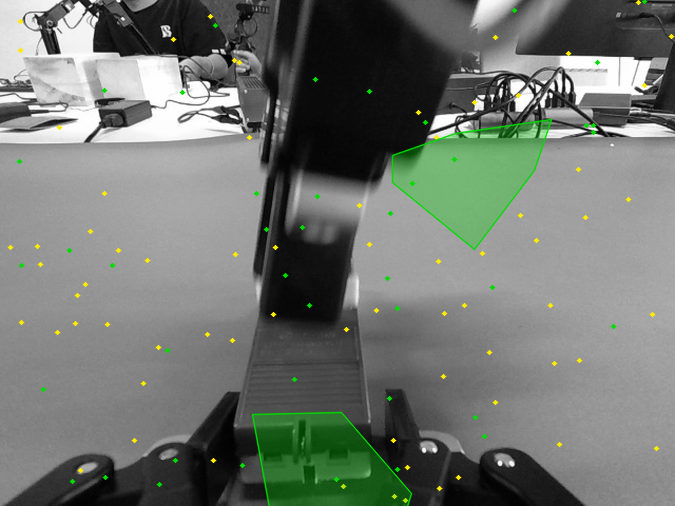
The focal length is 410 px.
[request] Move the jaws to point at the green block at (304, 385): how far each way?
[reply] left 0.00 meters, up 0.02 meters
